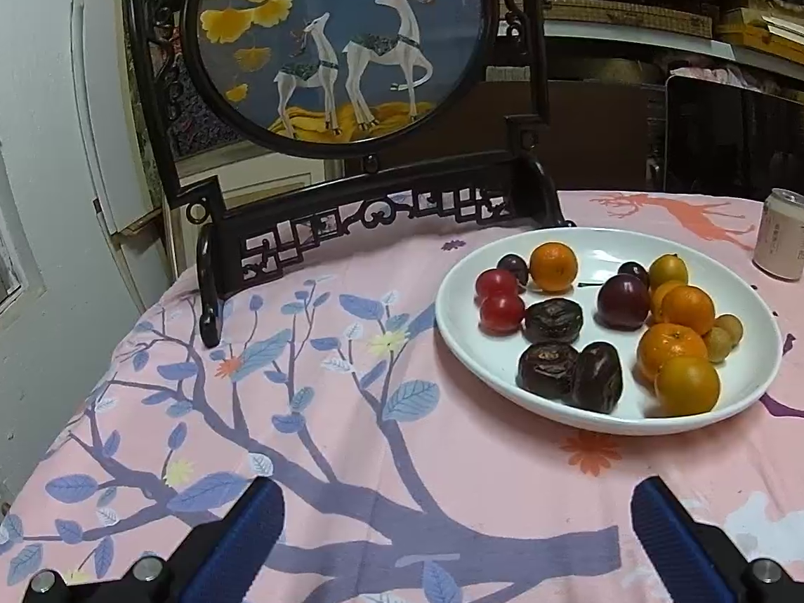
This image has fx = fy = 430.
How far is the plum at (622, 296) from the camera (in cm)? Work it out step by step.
Real span ~ 4.2 cm
Edge pixels: (619, 331), (625, 273)
Apparent span = sqrt((625 - 619)**2 + (331 - 273)**2) = 58 px
Distance = focal length * real span / apparent span = 430 * 4.2 / 58 = 31.1 cm
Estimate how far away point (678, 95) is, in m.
0.839
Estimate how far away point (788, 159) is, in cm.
88.9
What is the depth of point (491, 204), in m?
0.467
